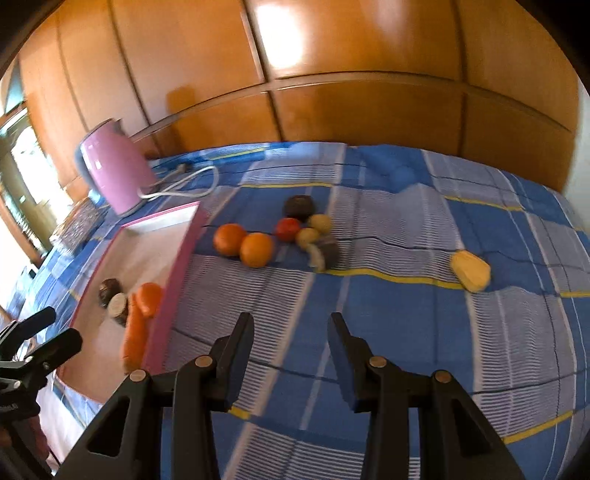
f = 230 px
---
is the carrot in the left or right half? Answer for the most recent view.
left
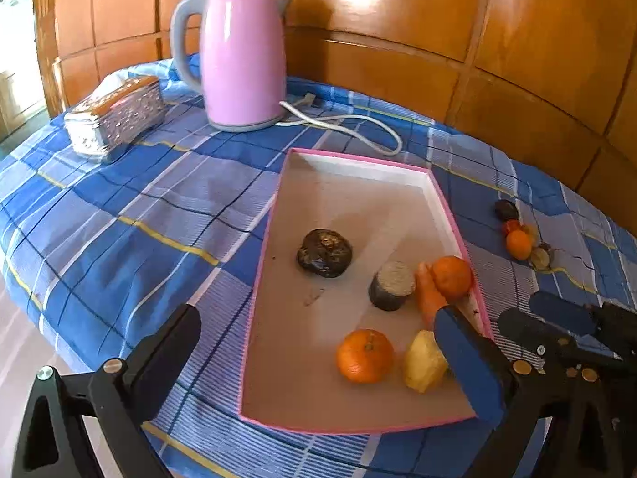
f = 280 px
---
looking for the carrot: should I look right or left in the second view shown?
right
